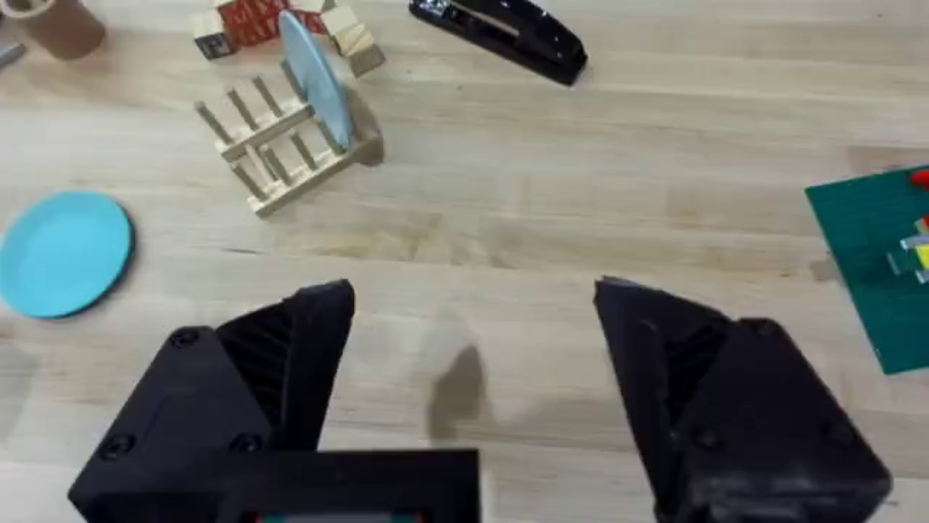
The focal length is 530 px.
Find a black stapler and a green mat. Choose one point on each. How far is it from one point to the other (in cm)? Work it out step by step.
Black stapler: pixel (500, 34), depth ≈ 50.5 cm
Green mat: pixel (871, 262), depth ≈ 43.4 cm
Offset in the image plane ≈ 37.0 cm
Depth offset = 50.5 − 43.4 = 7.1 cm
Distance = √(offset in the image plane² + depth offset²) = √(37.0² + 7.1²) = 37.7 cm
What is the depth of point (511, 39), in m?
0.50
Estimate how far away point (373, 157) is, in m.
0.48
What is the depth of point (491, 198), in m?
0.47
